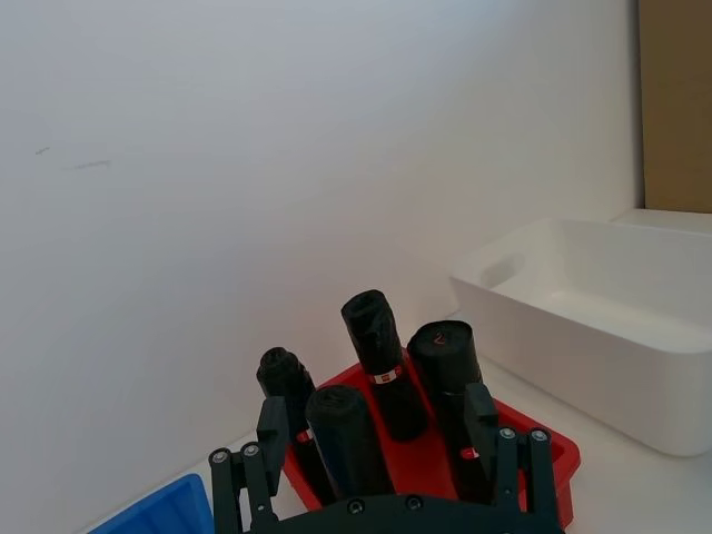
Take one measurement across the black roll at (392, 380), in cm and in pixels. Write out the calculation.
Actual size ≈ 16.1 cm
Opposite edges: (359, 293), (414, 438)
Apparent size = √((414 - 359)² + (438 - 293)²) = 155 px
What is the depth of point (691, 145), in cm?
72.4
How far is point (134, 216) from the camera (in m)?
0.438
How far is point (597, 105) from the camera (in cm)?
74.5
